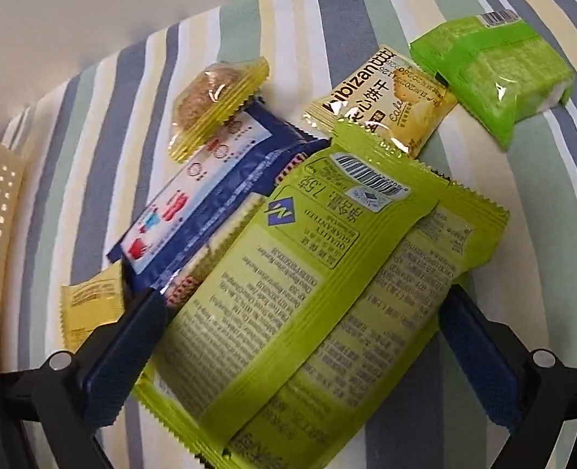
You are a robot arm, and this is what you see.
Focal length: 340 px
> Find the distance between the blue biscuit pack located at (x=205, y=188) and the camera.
It's roughly 139 millimeters from the lens.
